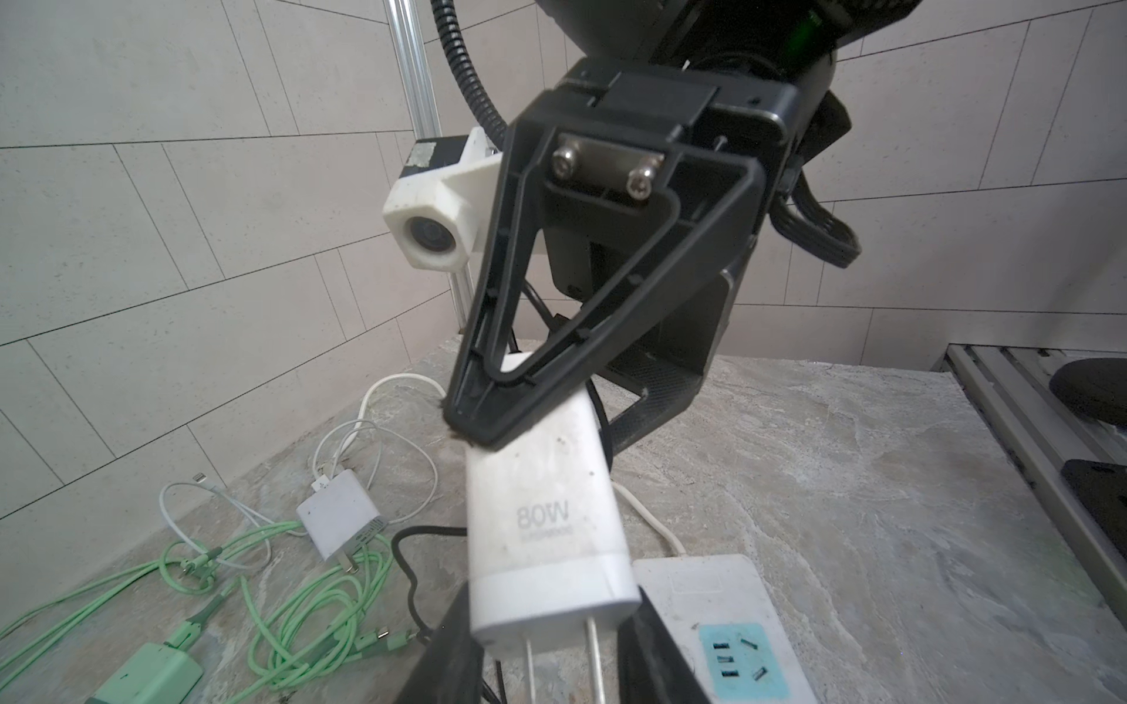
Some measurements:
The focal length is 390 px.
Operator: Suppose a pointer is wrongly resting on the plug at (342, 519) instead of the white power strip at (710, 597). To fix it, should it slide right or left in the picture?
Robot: Right.
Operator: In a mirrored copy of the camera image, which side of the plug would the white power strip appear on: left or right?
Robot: Left.
